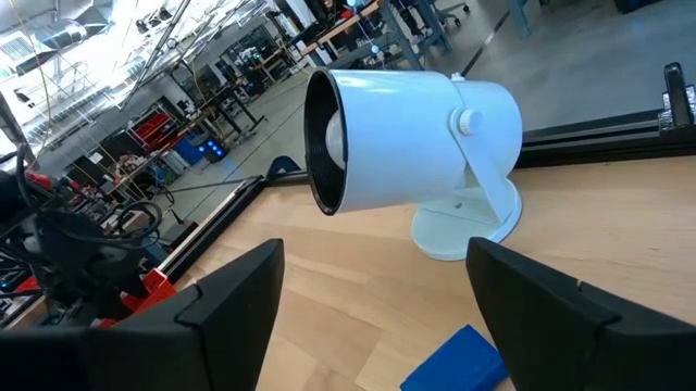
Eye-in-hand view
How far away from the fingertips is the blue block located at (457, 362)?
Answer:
about 15.2cm
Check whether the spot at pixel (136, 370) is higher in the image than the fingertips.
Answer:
no
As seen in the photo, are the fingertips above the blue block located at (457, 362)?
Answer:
yes
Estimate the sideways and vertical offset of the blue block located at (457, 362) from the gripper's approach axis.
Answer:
right 5.8cm and down 12.0cm
